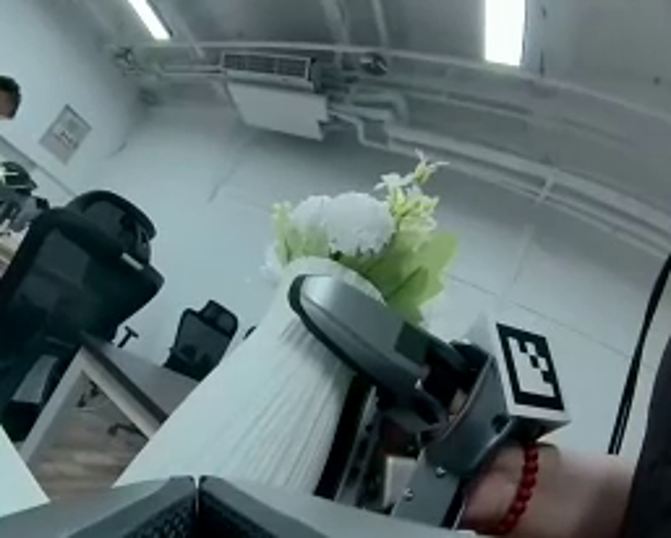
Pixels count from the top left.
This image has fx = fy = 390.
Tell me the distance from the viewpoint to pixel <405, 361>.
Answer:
Somewhere near 22 centimetres.
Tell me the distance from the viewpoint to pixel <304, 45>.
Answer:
Somewhere near 277 centimetres.
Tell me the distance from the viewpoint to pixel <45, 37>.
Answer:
Somewhere near 293 centimetres.
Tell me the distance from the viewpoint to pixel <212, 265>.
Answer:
Somewhere near 327 centimetres.
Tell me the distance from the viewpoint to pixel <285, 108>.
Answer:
Somewhere near 321 centimetres.
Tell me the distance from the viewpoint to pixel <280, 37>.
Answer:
Somewhere near 327 centimetres.
